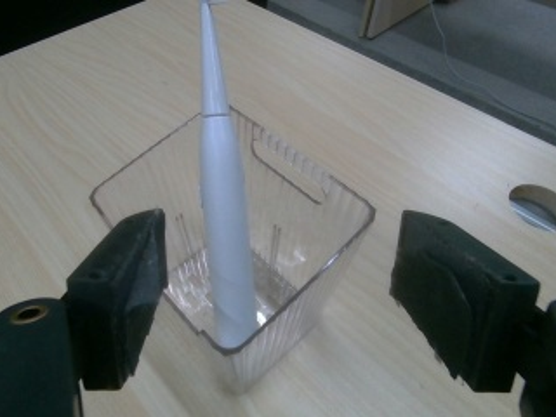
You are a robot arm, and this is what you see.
Input: Does the toothbrush lie beyond 0.09 m of the camera? Return a boolean. It may not be in the frame, in which case answer absent.
Output: true
Input: How much extra distance from the camera does pixel <508, 87> have compared with the container at <330, 195>? It may not be in the frame, in which case answer absent.
Output: 1.22 m
Input: depth check: pixel <207, 145> vs pixel <193, 275>, which is farther
Output: pixel <193, 275>
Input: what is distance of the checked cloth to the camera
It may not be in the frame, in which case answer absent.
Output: absent
Input: Which of pixel <209, 61> and pixel <504, 280> is at the front, depth-wise?
Output: pixel <504, 280>
